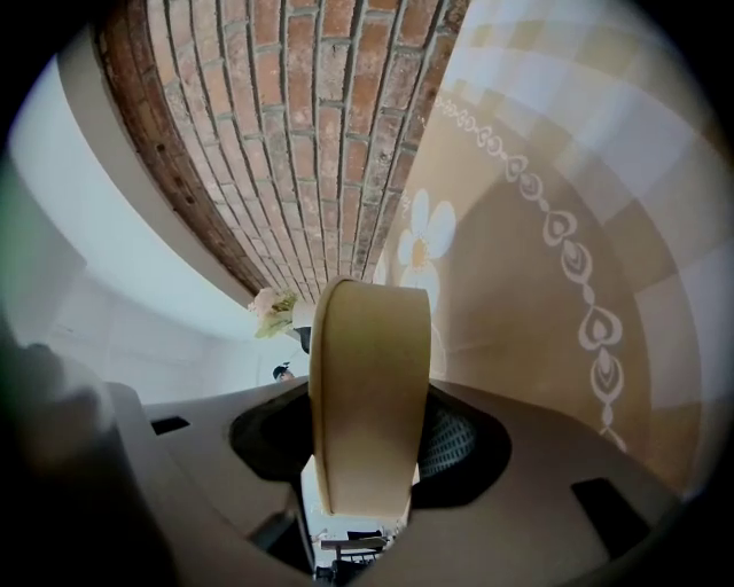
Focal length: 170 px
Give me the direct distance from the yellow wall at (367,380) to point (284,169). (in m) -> 0.486 m
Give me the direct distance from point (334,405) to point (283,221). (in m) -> 0.588 m
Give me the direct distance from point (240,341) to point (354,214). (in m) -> 2.980 m
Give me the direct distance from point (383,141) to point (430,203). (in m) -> 0.239 m
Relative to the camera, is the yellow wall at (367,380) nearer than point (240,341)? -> yep
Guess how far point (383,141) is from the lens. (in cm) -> 30.0 cm
